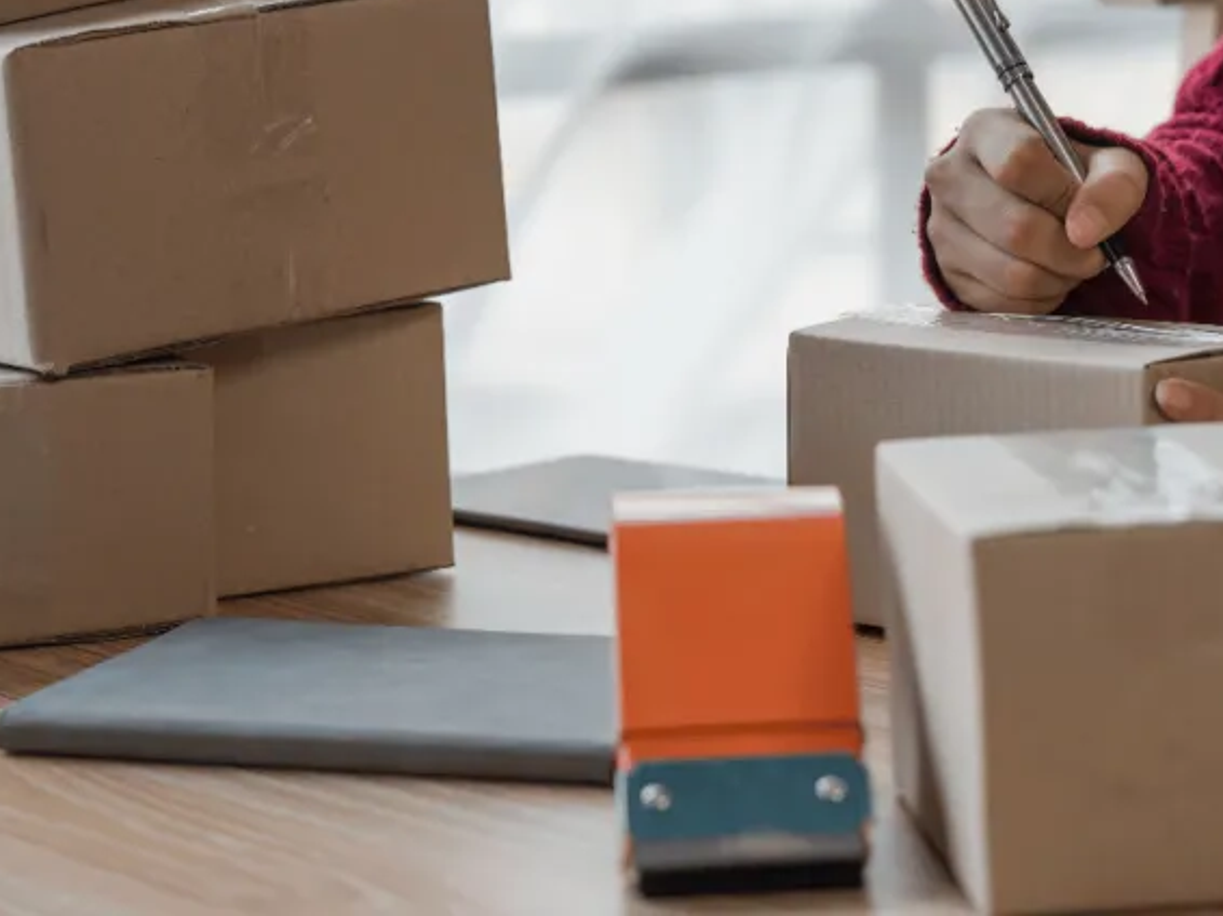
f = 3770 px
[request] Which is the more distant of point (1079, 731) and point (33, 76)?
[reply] Point (33, 76)
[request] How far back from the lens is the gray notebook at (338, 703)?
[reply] Roughly 1.13 metres
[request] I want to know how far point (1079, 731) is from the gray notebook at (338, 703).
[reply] Roughly 0.27 metres
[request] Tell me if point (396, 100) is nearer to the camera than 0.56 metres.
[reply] No
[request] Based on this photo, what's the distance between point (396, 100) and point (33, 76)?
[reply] Roughly 0.14 metres
